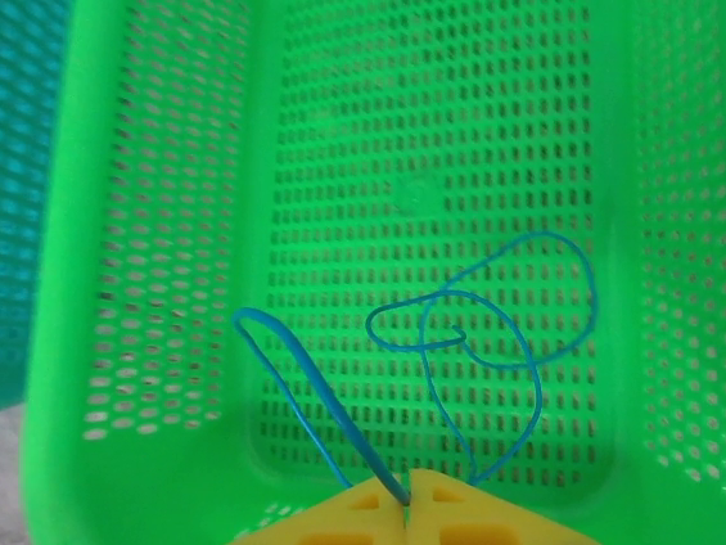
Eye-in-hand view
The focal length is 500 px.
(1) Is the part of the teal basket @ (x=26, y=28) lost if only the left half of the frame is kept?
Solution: no
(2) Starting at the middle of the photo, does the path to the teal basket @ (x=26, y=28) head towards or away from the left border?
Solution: towards
